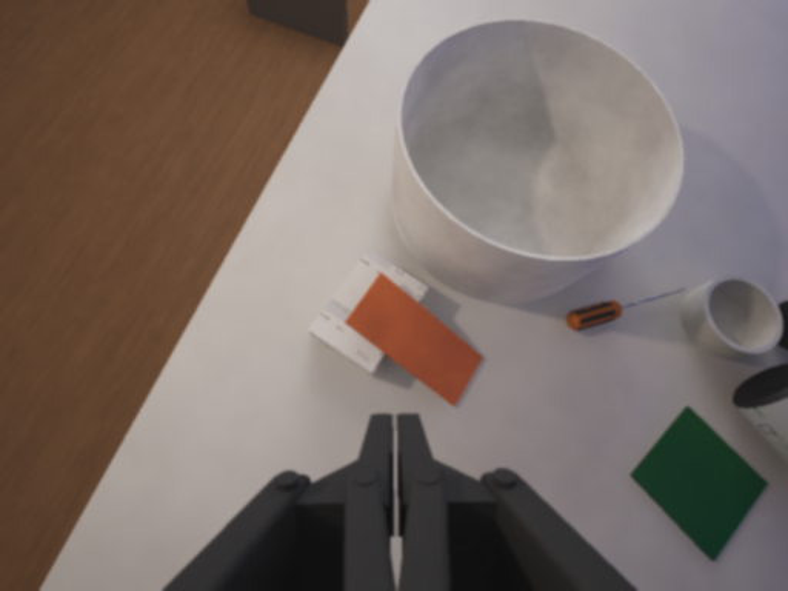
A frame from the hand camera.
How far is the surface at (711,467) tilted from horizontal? 0 deg.
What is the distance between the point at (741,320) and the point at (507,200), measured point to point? 268mm.
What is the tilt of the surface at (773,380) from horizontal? 90 deg.
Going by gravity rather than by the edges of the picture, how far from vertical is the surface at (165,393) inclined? 90 deg.
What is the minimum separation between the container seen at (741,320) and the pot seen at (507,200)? 99mm.
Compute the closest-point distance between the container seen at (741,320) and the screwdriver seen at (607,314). 7mm.
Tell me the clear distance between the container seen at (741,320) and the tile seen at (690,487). 61mm.
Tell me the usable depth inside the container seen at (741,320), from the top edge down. 31mm.
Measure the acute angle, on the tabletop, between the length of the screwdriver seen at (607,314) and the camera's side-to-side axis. 16 deg.
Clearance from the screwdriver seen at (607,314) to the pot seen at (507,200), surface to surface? 23mm.
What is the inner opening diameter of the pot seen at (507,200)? 231mm.
